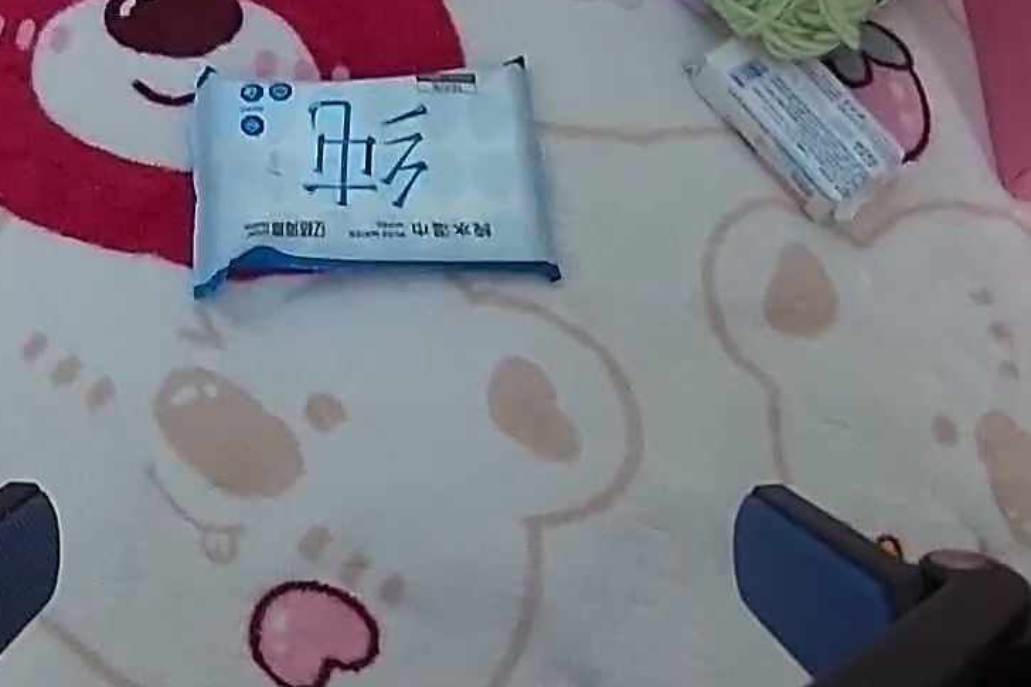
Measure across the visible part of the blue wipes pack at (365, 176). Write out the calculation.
Real size: about 12.1 cm
Edge pixels: (194, 184), (544, 168)
Size in pixels = sqrt((544 - 194)^2 + (184 - 168)^2) = 350 px
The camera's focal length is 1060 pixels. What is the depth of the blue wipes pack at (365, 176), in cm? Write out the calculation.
Distance = focal length * real size / size in pixels = 1060 * 12.1 / 350 = 36.6 cm
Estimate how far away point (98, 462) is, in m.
0.32
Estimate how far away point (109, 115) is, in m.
0.38
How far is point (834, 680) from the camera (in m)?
0.07
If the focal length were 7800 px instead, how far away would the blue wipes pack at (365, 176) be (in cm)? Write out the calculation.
Distance = focal length * real size / size in pixels = 7800 * 12.1 / 350 = 269.7 cm
